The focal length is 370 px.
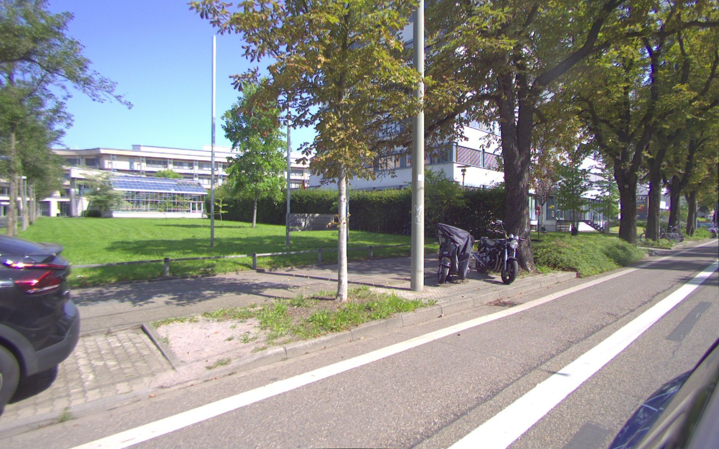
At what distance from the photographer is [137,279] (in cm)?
782

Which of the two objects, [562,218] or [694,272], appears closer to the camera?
[694,272]

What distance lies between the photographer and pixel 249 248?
13.7 meters

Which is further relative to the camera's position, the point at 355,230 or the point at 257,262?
the point at 355,230

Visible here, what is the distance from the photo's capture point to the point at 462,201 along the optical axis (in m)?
19.0

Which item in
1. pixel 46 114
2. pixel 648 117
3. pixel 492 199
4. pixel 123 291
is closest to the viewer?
pixel 123 291

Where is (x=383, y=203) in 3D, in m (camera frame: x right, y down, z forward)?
(2.02, -1.11, 26.08)

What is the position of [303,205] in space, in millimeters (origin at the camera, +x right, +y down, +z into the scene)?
(-4554, -1264, 33416)

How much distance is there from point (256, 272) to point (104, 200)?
46974mm

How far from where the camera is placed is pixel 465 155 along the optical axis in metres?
30.0

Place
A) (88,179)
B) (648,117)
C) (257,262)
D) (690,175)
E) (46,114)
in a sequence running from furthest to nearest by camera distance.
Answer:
(88,179) → (690,175) → (648,117) → (46,114) → (257,262)

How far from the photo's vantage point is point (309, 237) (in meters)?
19.4

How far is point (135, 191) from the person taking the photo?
54.7m

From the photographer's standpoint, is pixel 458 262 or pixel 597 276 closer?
pixel 458 262

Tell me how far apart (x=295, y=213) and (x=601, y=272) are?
10.4 meters

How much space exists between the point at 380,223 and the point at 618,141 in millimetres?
14533

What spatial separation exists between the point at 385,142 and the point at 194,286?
6.39 meters

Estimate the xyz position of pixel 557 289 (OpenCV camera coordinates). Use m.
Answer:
(4.48, 1.48, 8.20)

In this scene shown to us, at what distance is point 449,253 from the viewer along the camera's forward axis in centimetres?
825

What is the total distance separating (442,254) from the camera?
8.48m

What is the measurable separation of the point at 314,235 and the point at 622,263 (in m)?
13.9

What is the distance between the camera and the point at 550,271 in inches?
398

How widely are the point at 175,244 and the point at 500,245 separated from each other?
40.1ft
